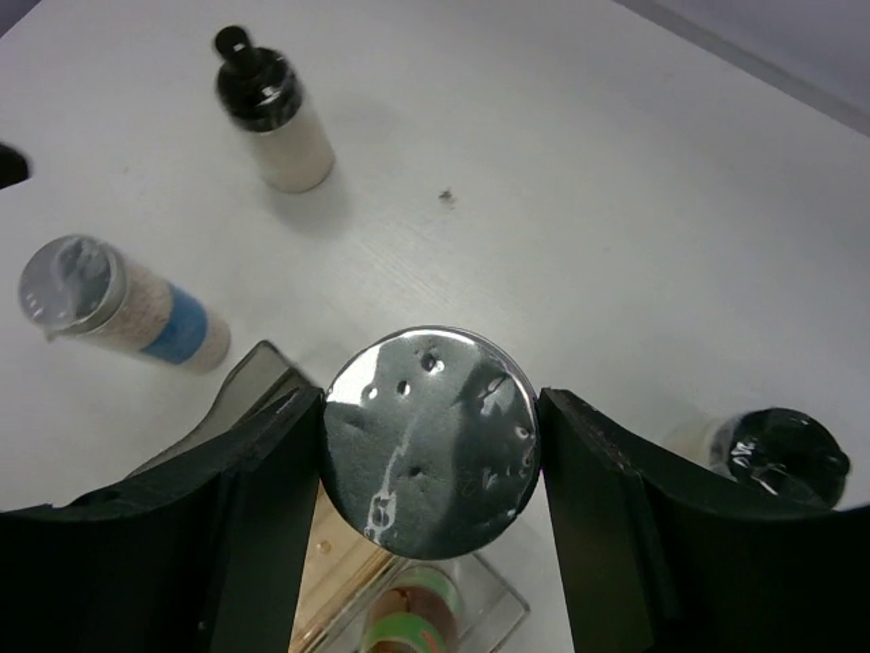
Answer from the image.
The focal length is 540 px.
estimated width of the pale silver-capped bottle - 5.3 centimetres
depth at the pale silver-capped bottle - 13.0 centimetres
